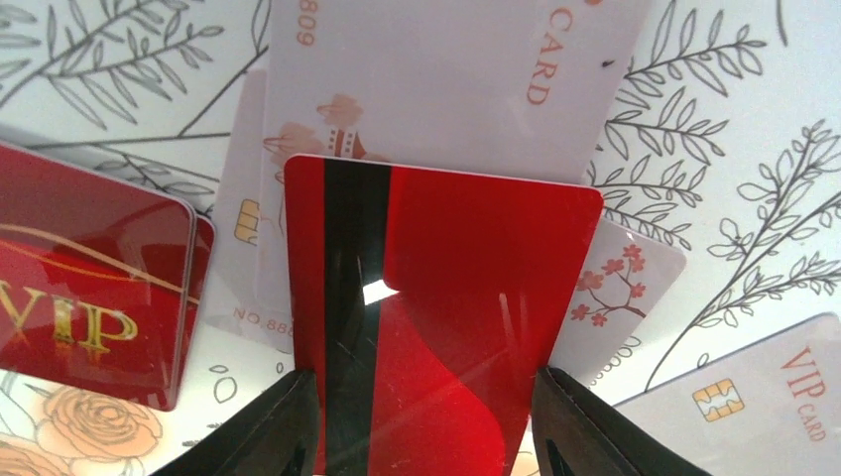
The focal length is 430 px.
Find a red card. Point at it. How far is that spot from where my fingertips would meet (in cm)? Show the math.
Where the fingertips would meet: pixel (431, 393), depth ≈ 9.5 cm
Red card: pixel (424, 357), depth ≈ 9.0 cm
Forward = object depth − fingertip depth = 9.0 − 9.5 = -0.5 cm
Right of the fingertips ≈ -0.1 cm
Down from the fingertips ≈ -0.9 cm
Total distance = √(forward² + right² + down²) = √((-0.5)² + (-0.1)² + (-0.9)²) = 1.0 cm
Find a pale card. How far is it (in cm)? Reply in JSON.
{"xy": [404, 86], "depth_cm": 6.8}
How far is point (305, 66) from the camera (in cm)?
6.7
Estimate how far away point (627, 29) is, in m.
0.064
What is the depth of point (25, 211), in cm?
7.7
